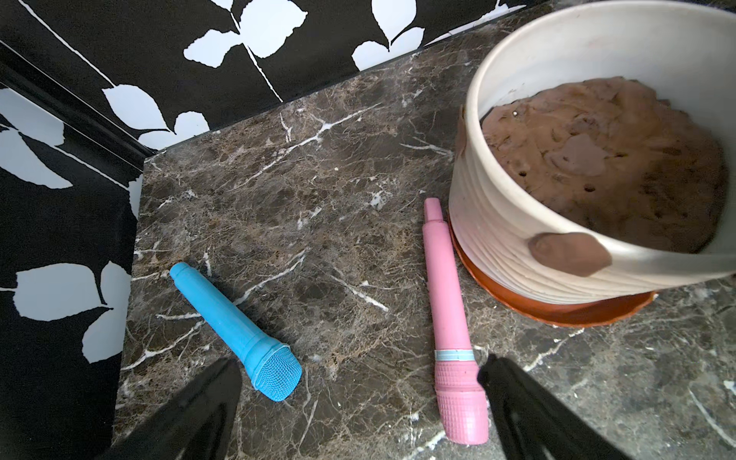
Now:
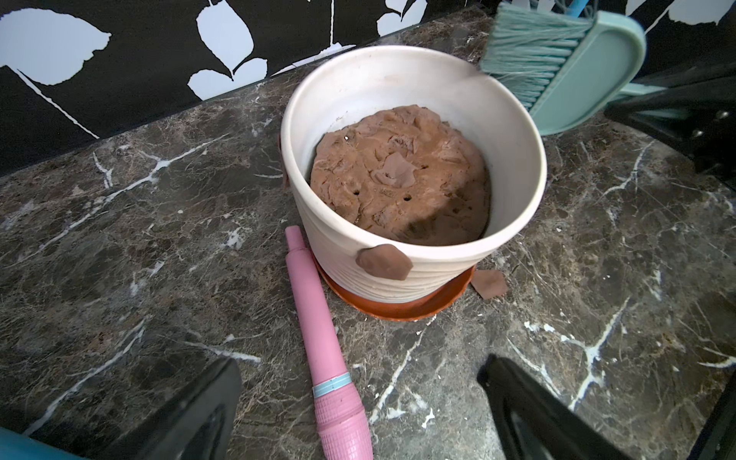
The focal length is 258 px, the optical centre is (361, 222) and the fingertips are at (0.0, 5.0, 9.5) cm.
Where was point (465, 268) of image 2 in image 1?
[667, 285]
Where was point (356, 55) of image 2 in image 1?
[561, 16]
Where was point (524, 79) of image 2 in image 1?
out of view
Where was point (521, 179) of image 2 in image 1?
out of view
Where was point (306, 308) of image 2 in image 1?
[439, 278]
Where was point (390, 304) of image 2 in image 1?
[530, 299]
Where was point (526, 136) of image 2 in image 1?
out of view
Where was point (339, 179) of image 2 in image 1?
[505, 156]
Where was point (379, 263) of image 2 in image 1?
[564, 252]
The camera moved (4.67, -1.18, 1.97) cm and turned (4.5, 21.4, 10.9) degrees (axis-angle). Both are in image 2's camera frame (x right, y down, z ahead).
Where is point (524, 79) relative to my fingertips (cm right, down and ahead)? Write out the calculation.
Match in image 1: out of view, so can't triangulate
Depth by eye ~ 22.3 cm
Right of the camera ~ 14.1 cm
Down from the camera ~ -11.6 cm
Offset = (right, down, depth) - fingertips = (14.1, -11.6, 22.3) - (0.0, 5.0, 9.5) = (14.1, -16.6, 12.8) cm
Would closing now pinch that exact spot? no
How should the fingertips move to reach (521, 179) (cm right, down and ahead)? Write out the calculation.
Match in image 1: out of view, so can't triangulate
Depth by eye ~ 20.9 cm
Right of the camera ~ 12.9 cm
Down from the camera ~ -3.3 cm
Offset = (right, down, depth) - fingertips = (12.9, -3.3, 20.9) - (0.0, 5.0, 9.5) = (12.9, -8.3, 11.4) cm
Would closing now pinch that exact spot? no
